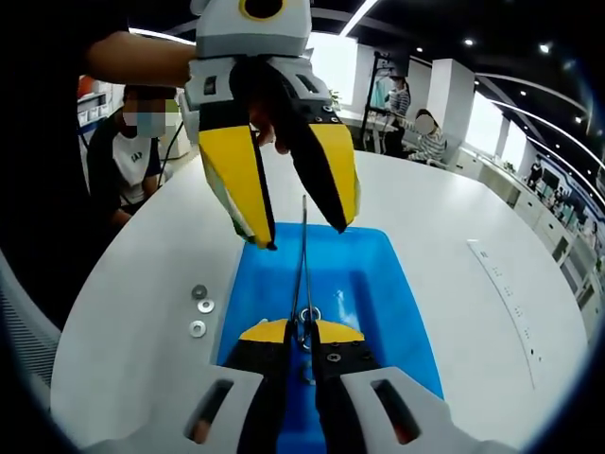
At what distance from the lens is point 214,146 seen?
0.206 ft

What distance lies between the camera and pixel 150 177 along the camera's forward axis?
2.215 feet

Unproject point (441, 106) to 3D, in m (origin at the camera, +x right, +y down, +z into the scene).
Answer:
(2.611, -2.354, 2.542)

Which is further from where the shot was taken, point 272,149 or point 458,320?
point 272,149

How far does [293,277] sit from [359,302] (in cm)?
6.7

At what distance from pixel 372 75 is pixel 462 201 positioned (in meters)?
1.554

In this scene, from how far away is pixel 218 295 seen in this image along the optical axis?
0.547 feet

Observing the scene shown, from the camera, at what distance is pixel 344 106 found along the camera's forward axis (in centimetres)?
343.1

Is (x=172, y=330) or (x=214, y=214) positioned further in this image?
(x=214, y=214)

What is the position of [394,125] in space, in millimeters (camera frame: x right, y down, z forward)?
(1004, -1166, 1820)

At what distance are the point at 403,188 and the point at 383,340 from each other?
36.2cm

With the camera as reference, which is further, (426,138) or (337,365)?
(426,138)

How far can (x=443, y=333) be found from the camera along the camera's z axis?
14.3 centimetres

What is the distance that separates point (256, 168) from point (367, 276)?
15.9 cm

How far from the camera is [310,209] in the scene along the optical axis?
0.293 metres

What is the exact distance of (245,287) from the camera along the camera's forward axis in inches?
5.43

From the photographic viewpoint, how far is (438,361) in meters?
0.121

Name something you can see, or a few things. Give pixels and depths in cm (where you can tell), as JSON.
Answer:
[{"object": "tweezers", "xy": [303, 255]}, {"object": "blue container", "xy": [378, 284], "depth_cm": 16.5}, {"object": "washer", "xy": [308, 314]}]
